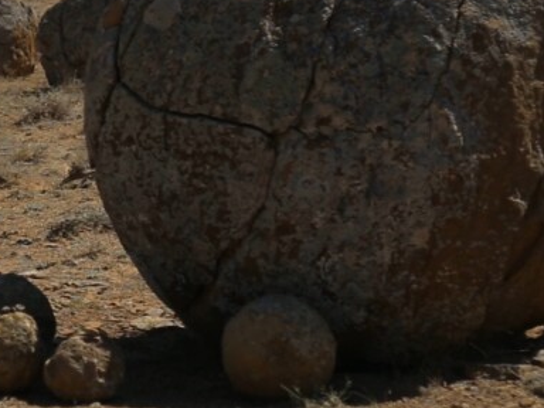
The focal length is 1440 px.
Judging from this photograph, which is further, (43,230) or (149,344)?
(43,230)

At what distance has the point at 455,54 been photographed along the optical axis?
600 centimetres

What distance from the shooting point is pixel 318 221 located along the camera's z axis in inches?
239

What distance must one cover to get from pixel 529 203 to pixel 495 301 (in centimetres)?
49

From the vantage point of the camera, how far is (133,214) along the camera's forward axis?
6.48 m

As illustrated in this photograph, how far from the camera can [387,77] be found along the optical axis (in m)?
5.97

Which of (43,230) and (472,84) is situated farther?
(43,230)

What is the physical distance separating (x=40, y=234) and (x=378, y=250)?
152 inches

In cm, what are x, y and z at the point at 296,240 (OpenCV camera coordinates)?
(10, 15, 613)

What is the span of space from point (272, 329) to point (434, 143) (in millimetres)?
1011

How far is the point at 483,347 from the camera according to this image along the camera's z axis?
6.67m

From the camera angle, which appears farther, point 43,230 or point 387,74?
point 43,230

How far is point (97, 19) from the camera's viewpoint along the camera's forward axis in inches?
633

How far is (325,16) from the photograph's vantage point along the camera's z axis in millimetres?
6063

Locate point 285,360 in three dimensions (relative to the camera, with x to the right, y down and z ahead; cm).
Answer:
(5, 65, 603)

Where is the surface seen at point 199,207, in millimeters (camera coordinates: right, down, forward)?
(-316, 16, 6256)

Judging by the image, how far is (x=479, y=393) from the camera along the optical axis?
20.4 ft

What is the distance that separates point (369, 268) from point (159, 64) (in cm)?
126

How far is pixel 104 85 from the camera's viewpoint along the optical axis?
21.4ft

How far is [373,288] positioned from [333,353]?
0.33 m

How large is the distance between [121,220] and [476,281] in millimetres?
1610
